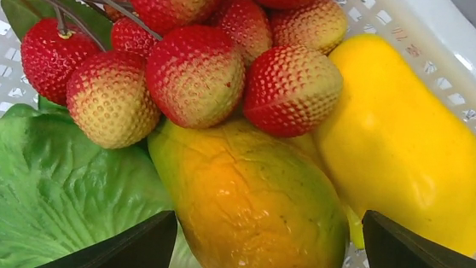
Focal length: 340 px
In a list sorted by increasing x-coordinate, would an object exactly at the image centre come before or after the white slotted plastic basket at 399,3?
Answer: before
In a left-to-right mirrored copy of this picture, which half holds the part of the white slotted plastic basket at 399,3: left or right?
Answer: left
